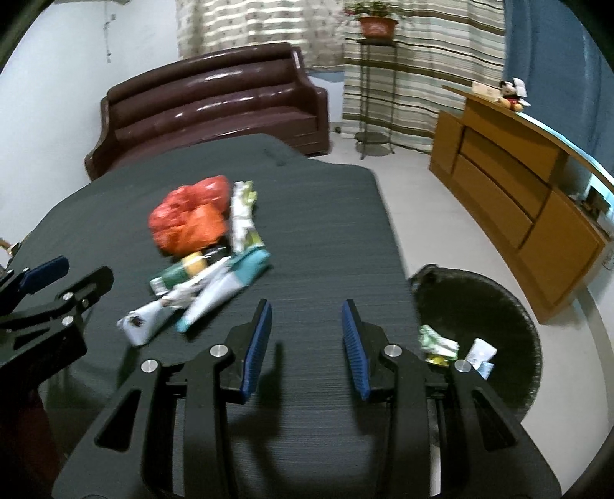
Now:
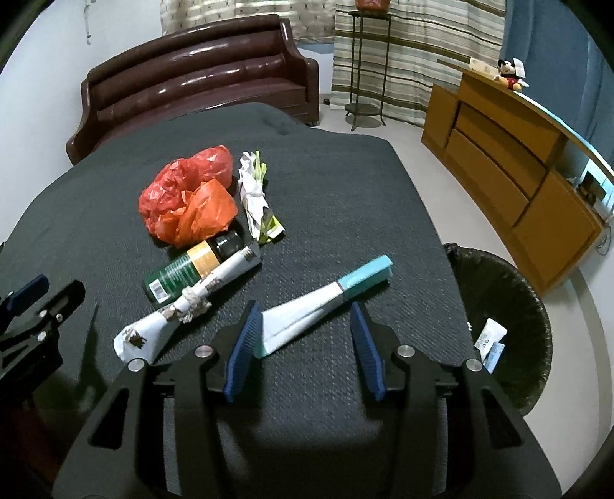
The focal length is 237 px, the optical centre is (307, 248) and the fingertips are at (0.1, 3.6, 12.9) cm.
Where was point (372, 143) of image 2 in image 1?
[354, 173]
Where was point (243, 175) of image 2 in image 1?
[235, 201]
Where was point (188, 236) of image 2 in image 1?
[185, 247]
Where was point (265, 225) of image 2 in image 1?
[248, 242]
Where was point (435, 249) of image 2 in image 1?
[395, 266]
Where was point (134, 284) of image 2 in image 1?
[140, 283]
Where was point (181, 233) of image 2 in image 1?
[180, 244]
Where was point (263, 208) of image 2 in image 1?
[246, 228]
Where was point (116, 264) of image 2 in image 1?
[125, 268]
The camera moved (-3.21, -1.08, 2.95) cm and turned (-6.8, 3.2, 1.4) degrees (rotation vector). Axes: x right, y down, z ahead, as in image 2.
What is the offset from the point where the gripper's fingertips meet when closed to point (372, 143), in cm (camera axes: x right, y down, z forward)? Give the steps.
In image 1: (354, 173)
Lens distortion: too large to triangulate
Depth by eye ~ 25.1 cm
Right of the camera ~ 7.5 cm
Down from the camera ~ -12.3 cm
Offset = (right, down, depth) - fingertips = (7.5, -12.3, 25.1) - (0.1, 3.6, 12.9) = (7.4, -15.9, 12.2) cm
Between the fingers? no
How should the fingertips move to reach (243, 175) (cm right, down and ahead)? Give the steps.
In image 1: (235, 201)
Lens distortion: small
Without the rotation = (235, 201) rotated by (6.8, -3.2, -1.4) degrees = (216, 172)
Disparity in x = 216 - 243 = -27 px
Pixels from centre = 216 - 307 = -91 px
Depth = (focal length * move right - pixels from centre * move ahead) / disparity = (237 * (-3.21) - (-91) * 2.95) / (-27) = (-760.77 - (-268.45)) / (-27) = -492.32 / (-27) = 18.2 cm
Right of the camera ~ -5.2 cm
Down from the camera ~ -6.0 cm
Offset = (right, down, depth) - fingertips = (-5.2, -6.0, 18.2) - (0.1, 3.6, 12.9) = (-5.3, -9.6, 5.3) cm
Between the fingers? no
